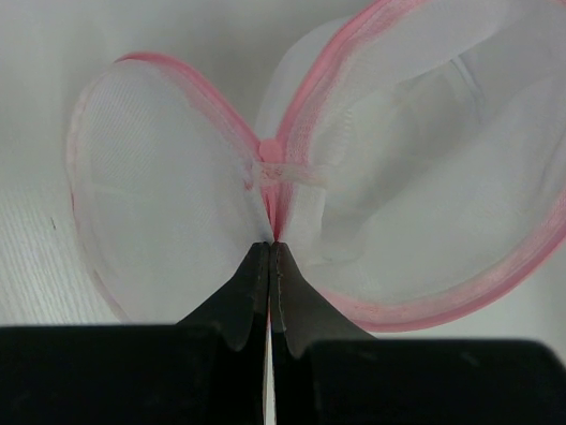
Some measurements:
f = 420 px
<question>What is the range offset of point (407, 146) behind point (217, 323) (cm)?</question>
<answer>About 20.8 centimetres</answer>
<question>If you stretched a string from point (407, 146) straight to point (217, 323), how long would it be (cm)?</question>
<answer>About 24.0 centimetres</answer>
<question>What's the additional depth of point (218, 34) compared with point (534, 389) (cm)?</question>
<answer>About 22.2 centimetres</answer>
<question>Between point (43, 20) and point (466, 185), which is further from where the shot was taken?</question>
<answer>Point (466, 185)</answer>
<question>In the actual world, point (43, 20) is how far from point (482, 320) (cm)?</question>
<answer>About 36.4 centimetres</answer>
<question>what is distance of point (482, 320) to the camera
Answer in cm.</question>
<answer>About 32.8 centimetres</answer>
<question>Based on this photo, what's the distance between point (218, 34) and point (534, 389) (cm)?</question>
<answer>About 26.0 centimetres</answer>
